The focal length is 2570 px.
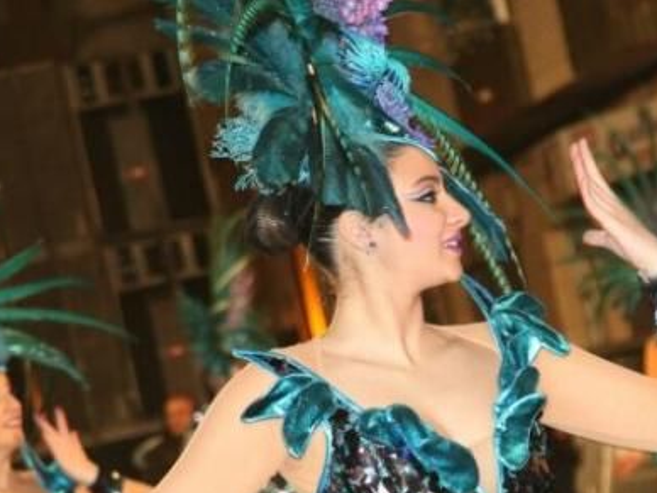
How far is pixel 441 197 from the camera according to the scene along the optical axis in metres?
4.11

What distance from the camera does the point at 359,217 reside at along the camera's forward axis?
13.5 feet

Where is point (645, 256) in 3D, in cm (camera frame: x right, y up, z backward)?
(50, -2, -405)

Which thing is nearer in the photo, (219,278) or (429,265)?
(429,265)

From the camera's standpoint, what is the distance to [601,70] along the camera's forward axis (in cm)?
2194

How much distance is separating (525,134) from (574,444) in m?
7.06

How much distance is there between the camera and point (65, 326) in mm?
21357

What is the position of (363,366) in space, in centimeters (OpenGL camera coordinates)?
(5, -19, -407)

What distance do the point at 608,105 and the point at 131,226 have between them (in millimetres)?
6125

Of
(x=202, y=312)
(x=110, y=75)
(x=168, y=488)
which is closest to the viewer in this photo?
(x=168, y=488)

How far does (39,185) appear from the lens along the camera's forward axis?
60.5 ft

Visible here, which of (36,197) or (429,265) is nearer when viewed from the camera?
(429,265)

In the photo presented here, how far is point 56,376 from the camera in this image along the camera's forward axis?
1926 cm

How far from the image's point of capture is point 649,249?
13.3ft

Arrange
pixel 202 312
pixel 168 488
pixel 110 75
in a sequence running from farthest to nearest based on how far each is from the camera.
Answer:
pixel 110 75
pixel 202 312
pixel 168 488

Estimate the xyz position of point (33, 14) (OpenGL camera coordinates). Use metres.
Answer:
(-2.28, 1.79, -20.08)

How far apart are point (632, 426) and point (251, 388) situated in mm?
650

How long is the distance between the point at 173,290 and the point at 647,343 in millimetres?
4834

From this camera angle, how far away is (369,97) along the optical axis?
162 inches

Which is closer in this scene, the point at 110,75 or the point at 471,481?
the point at 471,481

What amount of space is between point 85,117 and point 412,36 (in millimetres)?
2832

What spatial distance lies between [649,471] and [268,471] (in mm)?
16305

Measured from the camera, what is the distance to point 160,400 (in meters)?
19.4
